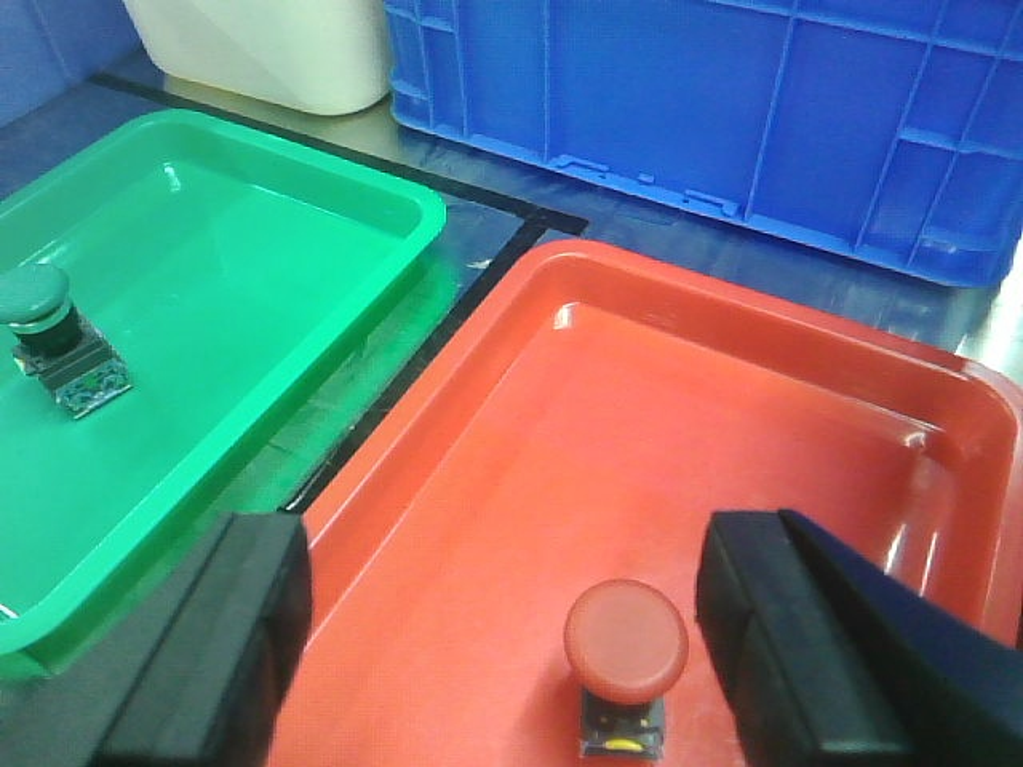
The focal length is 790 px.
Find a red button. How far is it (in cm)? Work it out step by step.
Location: (627, 643)
Opposite edges: (625, 580), (625, 703)
Span in pixels = 703 - 580 = 123 px
True span ≈ 3.7 cm
Distance = focal length * true span / span in pixels = 790 * 3.7 / 123 = 23.8 cm
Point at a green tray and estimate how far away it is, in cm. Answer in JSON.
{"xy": [226, 248], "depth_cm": 50.1}
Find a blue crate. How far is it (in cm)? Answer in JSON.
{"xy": [851, 128], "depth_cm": 41.8}
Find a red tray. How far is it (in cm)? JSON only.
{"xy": [624, 395], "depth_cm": 40.4}
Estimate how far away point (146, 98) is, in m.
0.63
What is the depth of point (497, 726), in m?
0.30
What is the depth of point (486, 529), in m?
0.35
